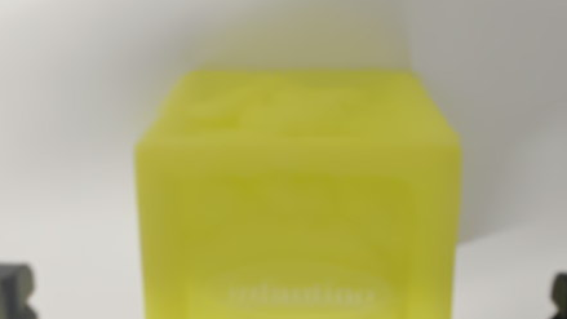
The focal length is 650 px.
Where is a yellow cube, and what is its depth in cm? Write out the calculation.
Position in the image: (301, 189)
Opposite edges: (142, 245), (453, 245)
Apparent size = 453 - 142 = 311 px
Real size ~ 5.4 cm
Distance from the camera = focal length * real size / apparent size = 650 * 5.4 / 311 = 11.3 cm
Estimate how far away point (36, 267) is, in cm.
17.2
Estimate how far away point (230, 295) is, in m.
0.112
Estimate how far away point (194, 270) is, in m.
0.109
